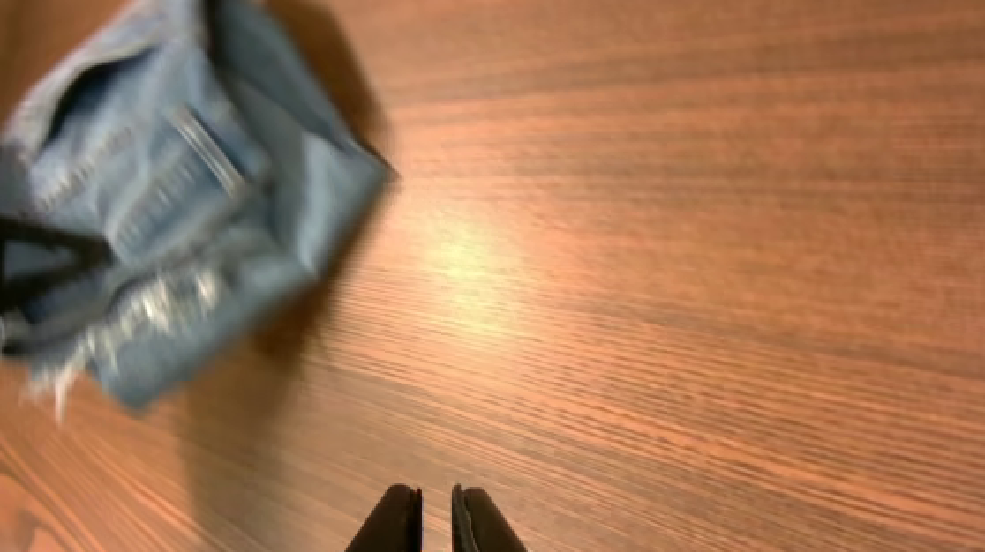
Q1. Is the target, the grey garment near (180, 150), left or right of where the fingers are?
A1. left

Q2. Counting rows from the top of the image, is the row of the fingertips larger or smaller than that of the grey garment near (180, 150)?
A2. larger

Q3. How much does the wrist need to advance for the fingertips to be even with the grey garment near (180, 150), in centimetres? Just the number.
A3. 24.9

